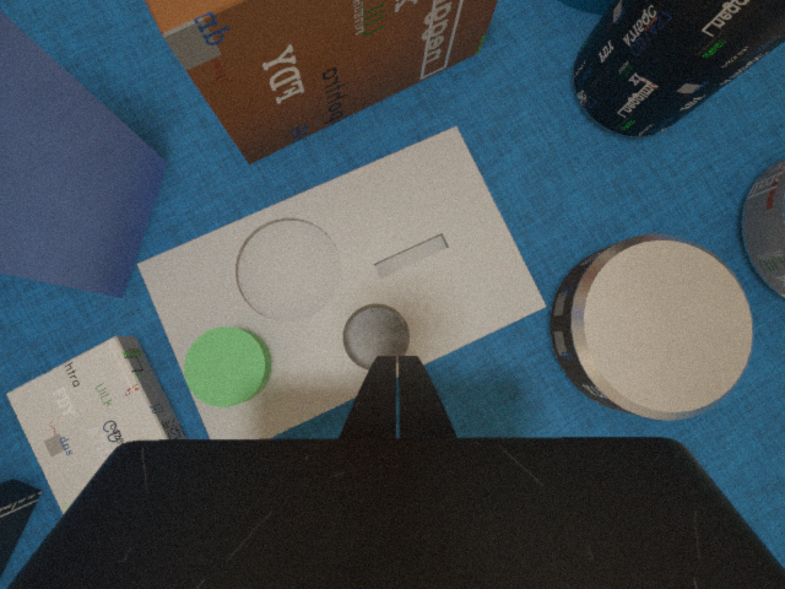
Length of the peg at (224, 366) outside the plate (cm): 1.4
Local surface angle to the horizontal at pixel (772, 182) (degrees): 90
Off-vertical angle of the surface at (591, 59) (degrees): 0
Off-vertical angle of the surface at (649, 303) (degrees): 90
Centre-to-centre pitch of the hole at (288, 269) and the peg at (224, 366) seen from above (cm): 4.8
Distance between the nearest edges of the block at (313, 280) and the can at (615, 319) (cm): 1.1
